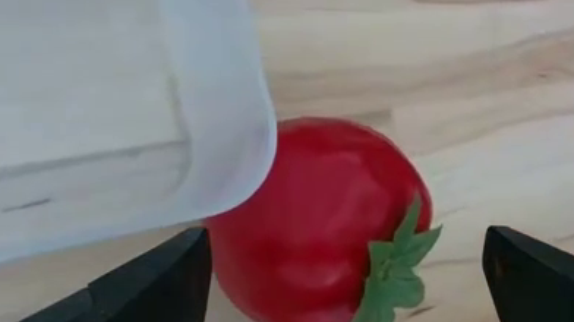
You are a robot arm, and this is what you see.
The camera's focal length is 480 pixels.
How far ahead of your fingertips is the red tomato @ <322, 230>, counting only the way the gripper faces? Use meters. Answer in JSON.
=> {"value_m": 0.009}
